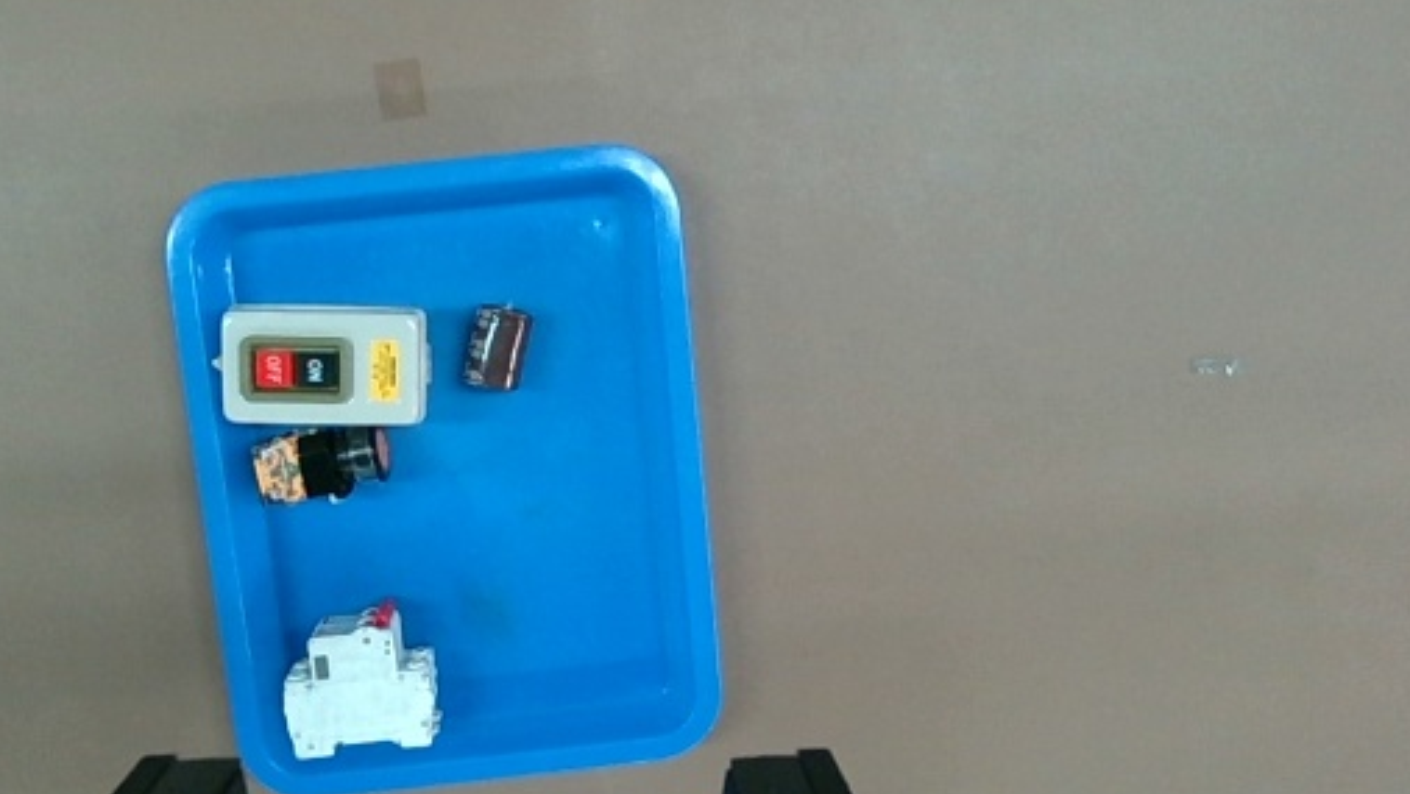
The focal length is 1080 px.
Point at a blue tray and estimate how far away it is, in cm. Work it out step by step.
Position in the image: (536, 525)
Opposite edges: (415, 166), (481, 779)
Span in the image = √((481 - 415)² + (779 - 166)²) = 617 px
Physical span ≈ 33.1 cm
Distance from the camera = focal length · physical span / span in the image = 1080 · 33.1 / 617 = 57.9 cm
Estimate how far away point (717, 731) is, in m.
0.623
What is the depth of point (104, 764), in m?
0.613
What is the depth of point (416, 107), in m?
0.569
